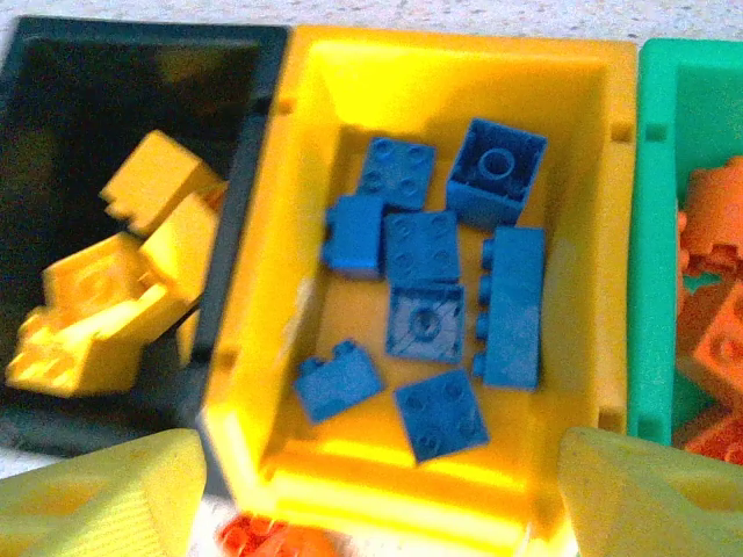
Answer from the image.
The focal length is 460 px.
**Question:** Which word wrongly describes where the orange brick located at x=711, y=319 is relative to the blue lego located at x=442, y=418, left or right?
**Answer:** left

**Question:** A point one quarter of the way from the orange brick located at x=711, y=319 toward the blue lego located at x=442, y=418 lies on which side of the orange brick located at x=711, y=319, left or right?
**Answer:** left

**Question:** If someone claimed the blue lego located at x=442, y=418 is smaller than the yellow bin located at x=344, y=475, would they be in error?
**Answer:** no

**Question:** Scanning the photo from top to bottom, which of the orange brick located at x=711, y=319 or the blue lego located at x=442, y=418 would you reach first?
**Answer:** the orange brick

